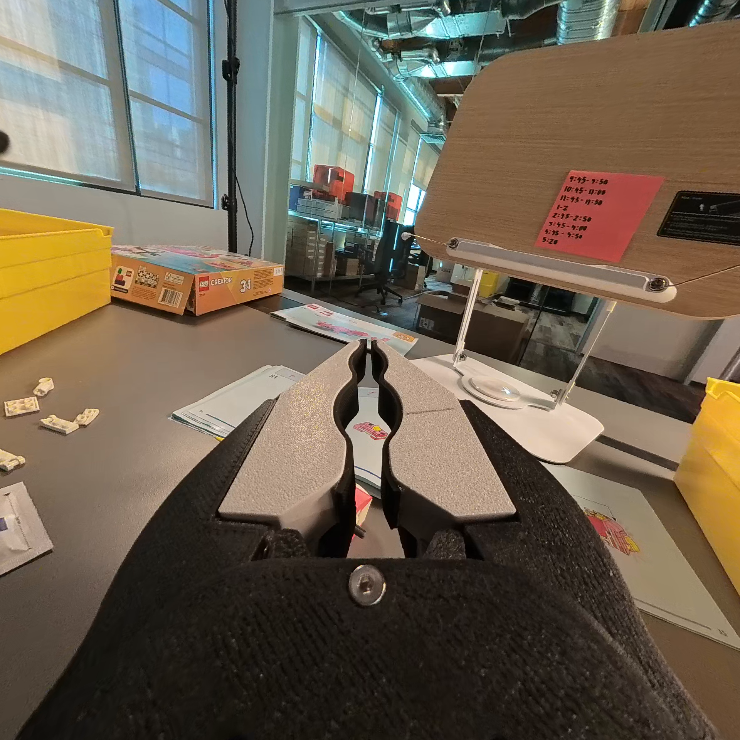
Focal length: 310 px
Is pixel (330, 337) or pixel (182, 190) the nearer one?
pixel (330, 337)

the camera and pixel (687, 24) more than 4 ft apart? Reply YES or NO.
YES.

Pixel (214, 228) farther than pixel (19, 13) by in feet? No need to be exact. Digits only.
5

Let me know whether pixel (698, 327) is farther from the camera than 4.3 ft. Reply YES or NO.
YES.

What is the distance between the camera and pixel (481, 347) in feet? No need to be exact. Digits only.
9

